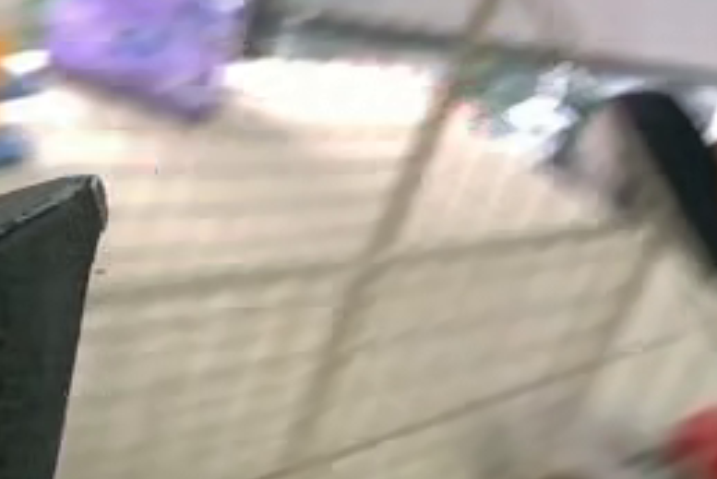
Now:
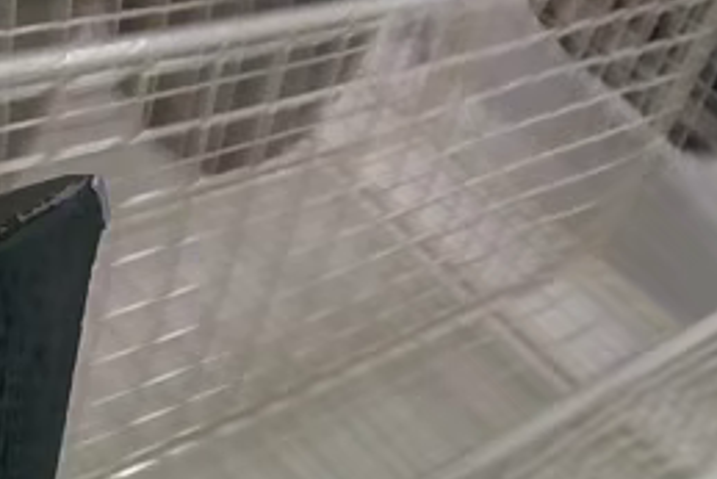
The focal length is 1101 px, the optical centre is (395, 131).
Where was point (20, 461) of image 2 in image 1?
on the gripper
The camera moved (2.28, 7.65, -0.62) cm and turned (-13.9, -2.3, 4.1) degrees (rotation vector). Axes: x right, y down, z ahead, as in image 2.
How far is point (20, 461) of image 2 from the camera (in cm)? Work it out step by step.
Match in image 1: it moves with the camera, so can't triangulate
Depth ≈ 7.9 cm
